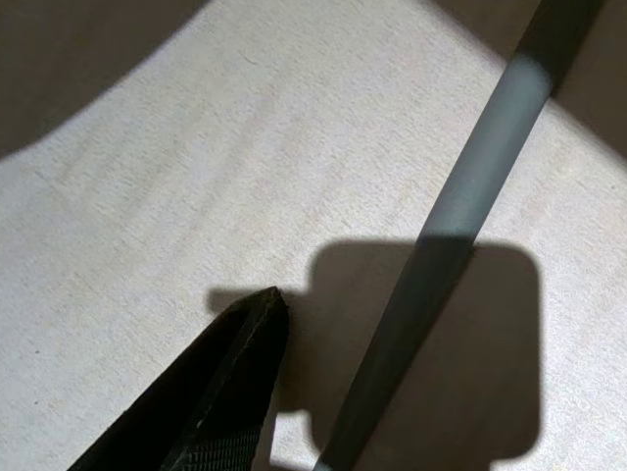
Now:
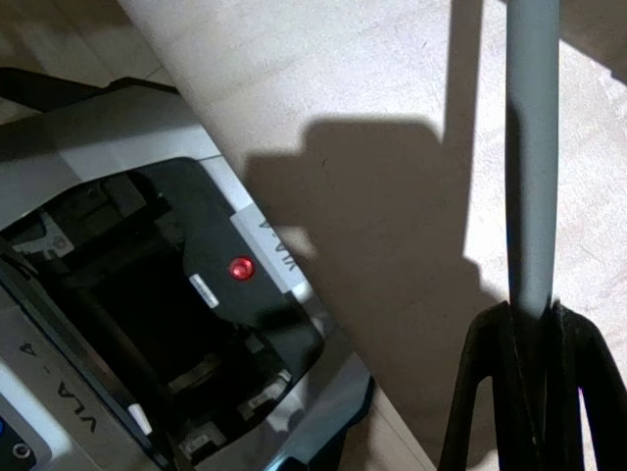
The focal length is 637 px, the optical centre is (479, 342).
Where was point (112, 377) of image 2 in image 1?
out of view
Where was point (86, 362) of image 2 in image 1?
out of view
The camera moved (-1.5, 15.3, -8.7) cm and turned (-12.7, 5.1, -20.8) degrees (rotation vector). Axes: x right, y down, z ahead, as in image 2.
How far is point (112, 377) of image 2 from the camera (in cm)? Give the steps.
Match in image 1: out of view, so can't triangulate
Depth by eye ≈ 40.5 cm
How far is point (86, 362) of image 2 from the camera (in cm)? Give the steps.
Match in image 1: out of view, so can't triangulate
Depth by eye ≈ 38.4 cm
